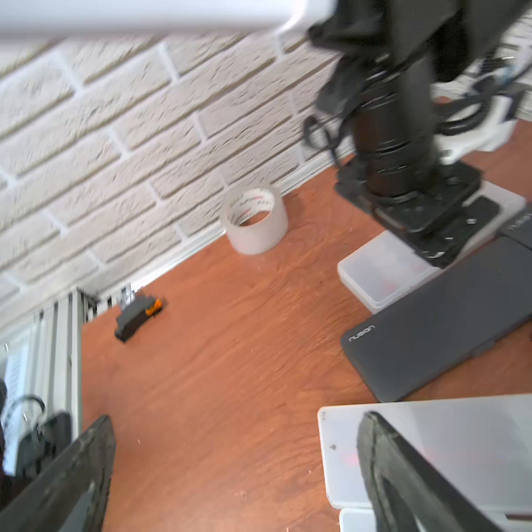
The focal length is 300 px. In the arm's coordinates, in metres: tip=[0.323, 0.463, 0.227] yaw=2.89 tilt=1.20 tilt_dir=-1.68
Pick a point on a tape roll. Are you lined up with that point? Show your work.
Tape roll: pixel (252, 239)
Where the gripper would land if it went straight down: (327, 497)
Offset right in the image ~ -0.056 m
Offset up in the image ~ 0.284 m
Image right, in the arm's axes = (cos(yaw), sin(yaw)) = (cos(2.89), sin(2.89)) = (-0.969, 0.249)
Image up, in the arm's axes = (-sin(yaw), cos(yaw)) = (-0.249, -0.969)
Move = offset right * image right + offset up * image up = -0.056 * (-0.969, 0.249) + 0.284 * (-0.249, -0.969) = (-0.016, -0.289) m
Target = tip + move = (0.323, 0.463) + (-0.016, -0.289) = (0.307, 0.174) m
Distance to move = sqrt((-0.016)**2 + (-0.289)**2) = 0.289 m
Lined up (within 0.02 m)? 0.289 >= 0.02, so no
